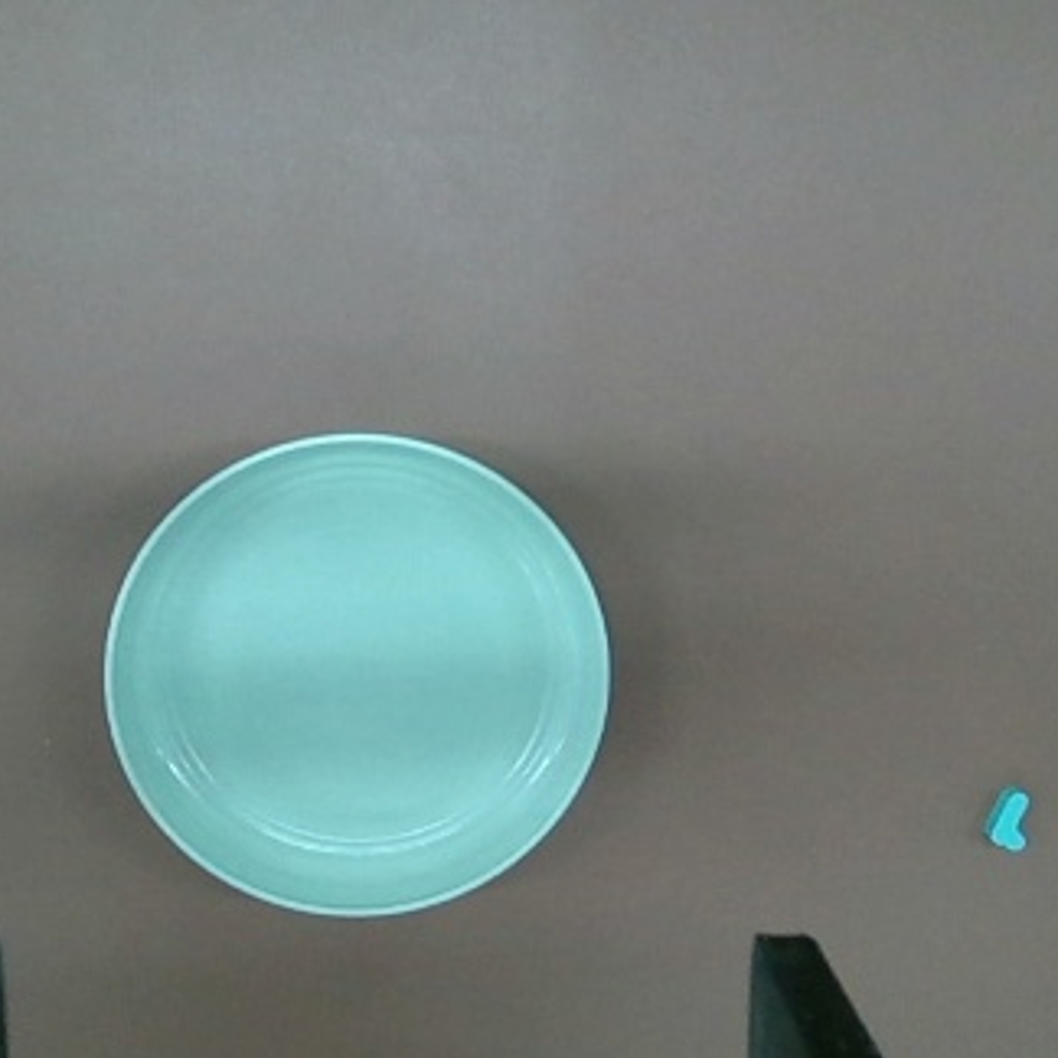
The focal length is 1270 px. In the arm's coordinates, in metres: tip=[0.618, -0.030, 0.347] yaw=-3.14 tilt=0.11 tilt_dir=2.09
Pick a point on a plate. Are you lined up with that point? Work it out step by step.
Plate: at (360, 648)
Going straight down, the gripper lands at: (385, 481)
Offset right in the picture ≈ -0.012 m
Offset up in the picture ≈ -0.070 m
Picture right, in the arm's axes = (cos(yaw), sin(yaw)) = (cos(-3.14), sin(-3.14)) = (-1.000, -0.002)
Picture up, in the arm's axes = (-sin(yaw), cos(yaw)) = (0.002, -1.000)
Move = offset right · picture right + offset up · picture up = -0.012 · (-1.000, -0.002) + (-0.070) · (0.002, -1.000) = (0.012, 0.070) m
Target = tip + move = (0.618, -0.030) + (0.012, 0.070) = (0.630, 0.040) m
Length of the move = √(0.012² + 0.070²) = 0.071 m
Lined up (within 0.02 m)? 0.071 ≥ 0.02, so no
